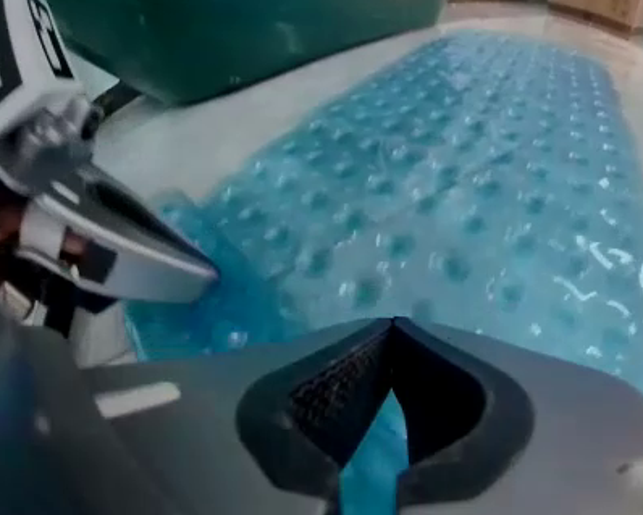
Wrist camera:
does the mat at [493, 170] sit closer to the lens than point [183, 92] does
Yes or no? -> yes
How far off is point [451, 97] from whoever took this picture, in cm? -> 23.9 cm
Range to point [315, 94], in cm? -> 32.5 cm
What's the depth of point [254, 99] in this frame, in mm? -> 368 mm
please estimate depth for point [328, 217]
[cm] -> 19.9 cm
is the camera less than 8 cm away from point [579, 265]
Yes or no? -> no
